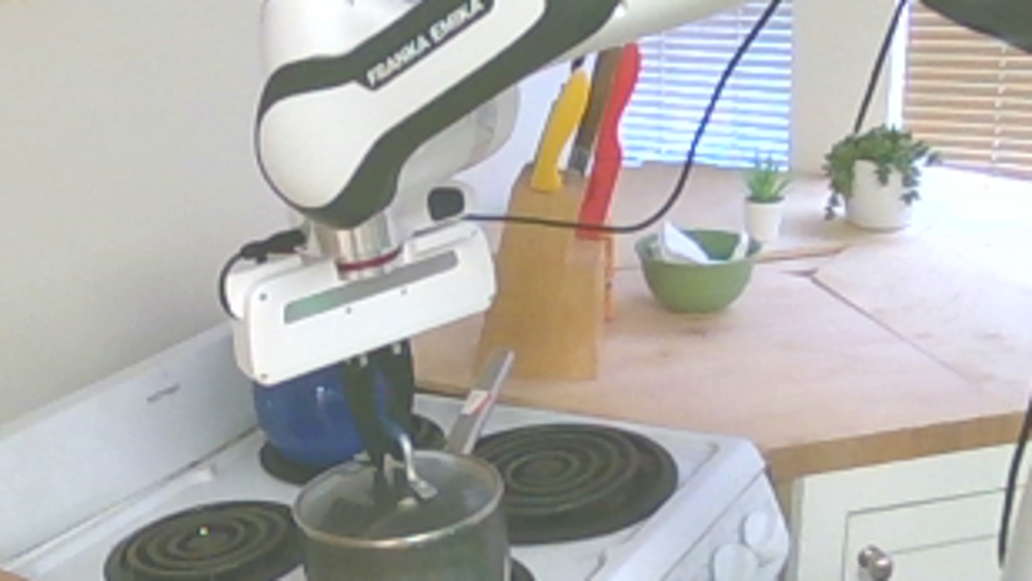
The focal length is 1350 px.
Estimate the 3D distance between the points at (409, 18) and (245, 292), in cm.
26.0
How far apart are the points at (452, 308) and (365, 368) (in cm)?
7.8
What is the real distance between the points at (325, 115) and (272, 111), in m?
0.039
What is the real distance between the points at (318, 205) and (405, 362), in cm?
23.3
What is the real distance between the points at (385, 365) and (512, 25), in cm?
35.1
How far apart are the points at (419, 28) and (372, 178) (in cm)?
9.0
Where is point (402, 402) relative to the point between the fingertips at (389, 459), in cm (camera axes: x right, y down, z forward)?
1.0, -4.2, -2.4
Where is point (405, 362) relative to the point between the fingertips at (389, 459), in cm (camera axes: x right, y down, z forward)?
1.3, -7.1, -3.3
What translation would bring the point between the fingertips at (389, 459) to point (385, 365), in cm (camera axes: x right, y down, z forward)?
-0.2, -6.8, -4.1
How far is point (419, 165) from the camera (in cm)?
78.1
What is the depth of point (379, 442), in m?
0.995
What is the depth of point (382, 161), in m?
0.741
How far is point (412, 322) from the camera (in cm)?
96.8
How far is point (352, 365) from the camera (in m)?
0.963
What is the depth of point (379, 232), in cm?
90.2
